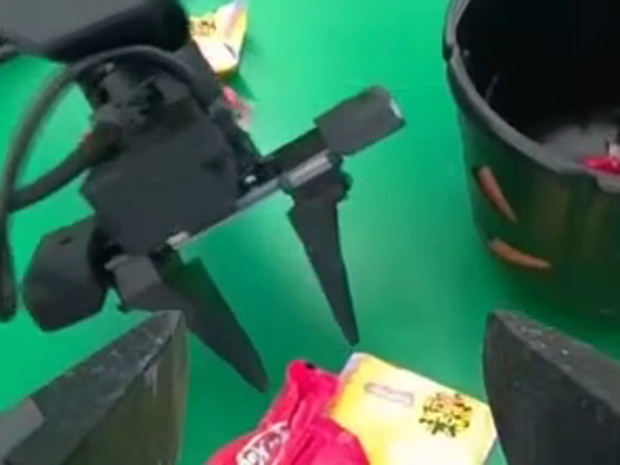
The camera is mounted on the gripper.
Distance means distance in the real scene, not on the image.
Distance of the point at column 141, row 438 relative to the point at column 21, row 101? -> About 0.507 m.
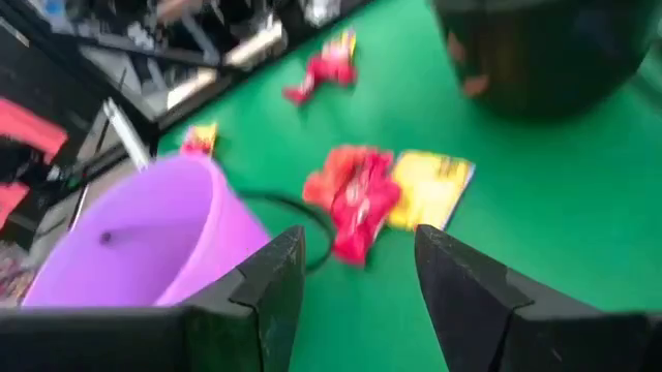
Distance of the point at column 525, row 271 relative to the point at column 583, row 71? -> About 0.152 m.
